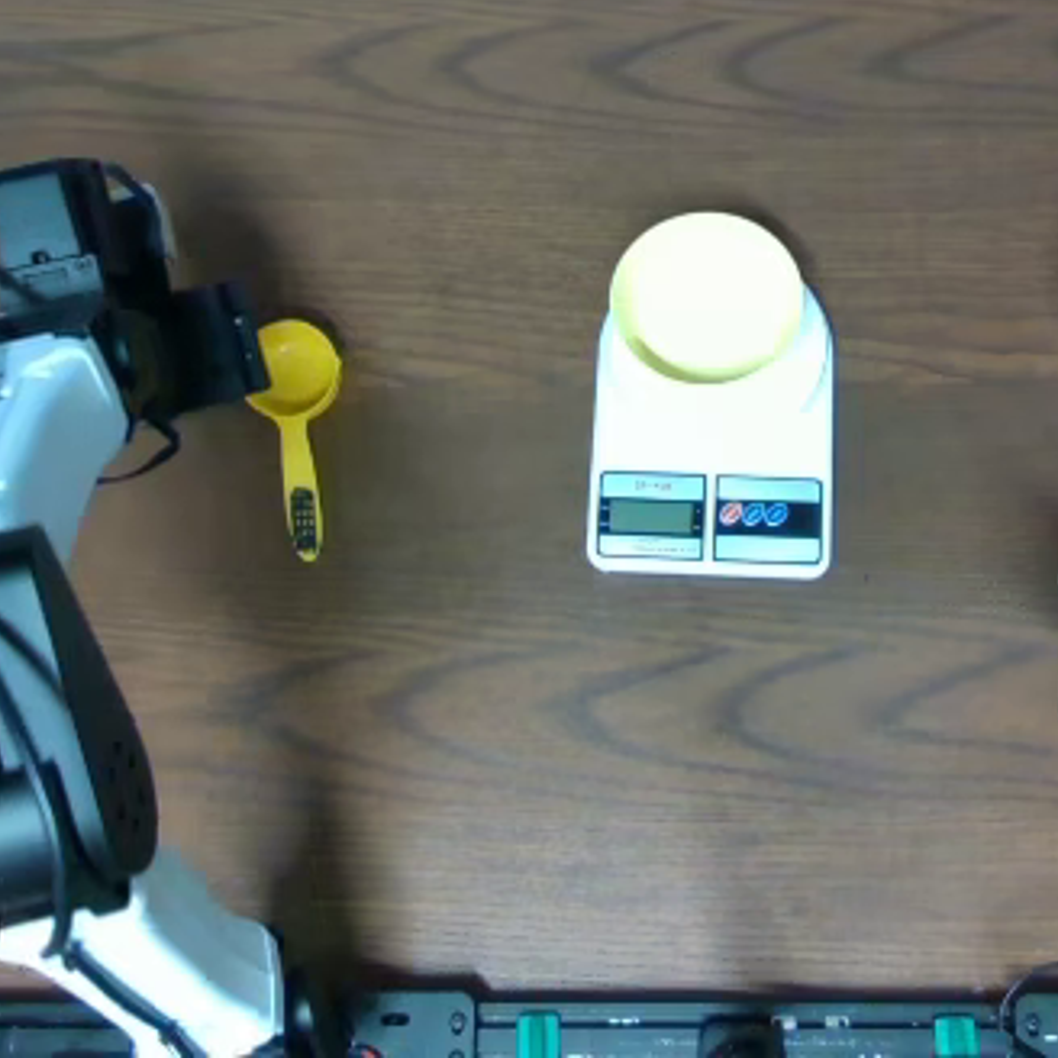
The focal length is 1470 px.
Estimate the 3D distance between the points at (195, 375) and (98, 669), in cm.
35.9
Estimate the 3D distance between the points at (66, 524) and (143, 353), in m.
0.150
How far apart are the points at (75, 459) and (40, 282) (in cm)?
14.8
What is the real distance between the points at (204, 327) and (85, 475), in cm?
23.8
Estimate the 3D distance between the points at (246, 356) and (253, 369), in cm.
0.8
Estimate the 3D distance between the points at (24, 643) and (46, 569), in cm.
2.6
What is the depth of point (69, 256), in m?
0.711
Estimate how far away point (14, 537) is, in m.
0.485
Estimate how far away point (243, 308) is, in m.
0.863
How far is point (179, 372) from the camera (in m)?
0.813
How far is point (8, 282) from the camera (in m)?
0.710
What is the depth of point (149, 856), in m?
0.517
